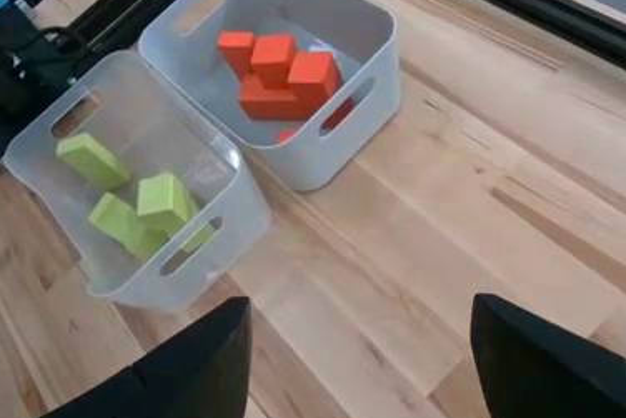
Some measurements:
Nudge the green block at 82,154 a little leftward in the picture: are the red block at 233,40 and the green block at 82,154 then further apart or closer together? further apart
Which side of the red block at 233,40, left or right from the camera's view, is nearer to the green block at 82,154 for a hand to reach in? left
